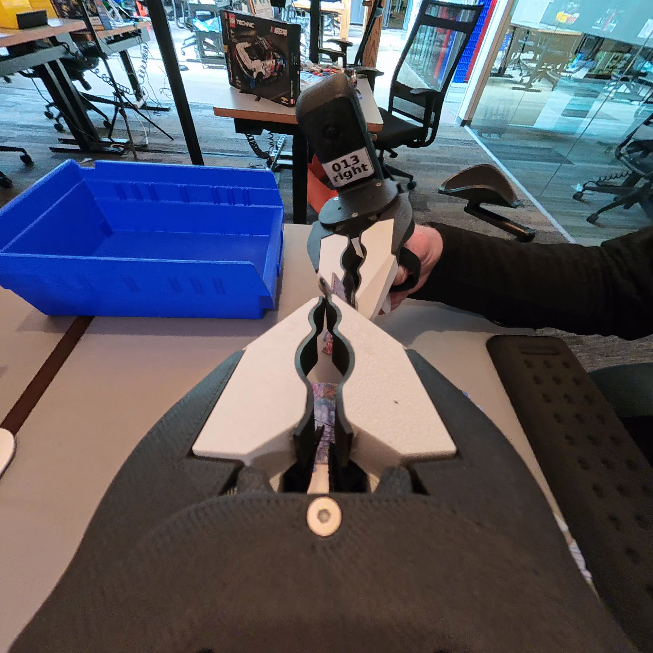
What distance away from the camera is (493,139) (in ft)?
10.285

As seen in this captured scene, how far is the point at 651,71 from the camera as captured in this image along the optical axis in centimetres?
282.5

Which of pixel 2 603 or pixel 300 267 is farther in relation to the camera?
pixel 300 267

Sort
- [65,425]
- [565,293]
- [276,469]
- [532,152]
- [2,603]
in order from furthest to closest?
1. [532,152]
2. [565,293]
3. [65,425]
4. [2,603]
5. [276,469]

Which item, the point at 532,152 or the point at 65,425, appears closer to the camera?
the point at 65,425

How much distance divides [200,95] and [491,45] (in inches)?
130.35

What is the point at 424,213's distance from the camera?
2.029 metres

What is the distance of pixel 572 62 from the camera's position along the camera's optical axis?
2891mm

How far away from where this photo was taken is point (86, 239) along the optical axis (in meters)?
0.401

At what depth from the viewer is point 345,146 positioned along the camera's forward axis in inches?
8.57

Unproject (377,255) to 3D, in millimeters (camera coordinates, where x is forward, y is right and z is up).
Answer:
(197, 37, 51)

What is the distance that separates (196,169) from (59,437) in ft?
1.190

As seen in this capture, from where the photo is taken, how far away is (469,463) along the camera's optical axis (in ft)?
0.202

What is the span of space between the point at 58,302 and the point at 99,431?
0.548 feet

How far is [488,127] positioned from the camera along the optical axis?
126.24 inches

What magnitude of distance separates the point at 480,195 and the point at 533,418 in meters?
0.333

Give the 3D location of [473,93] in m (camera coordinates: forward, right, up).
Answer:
(3.089, 1.662, 2.625)
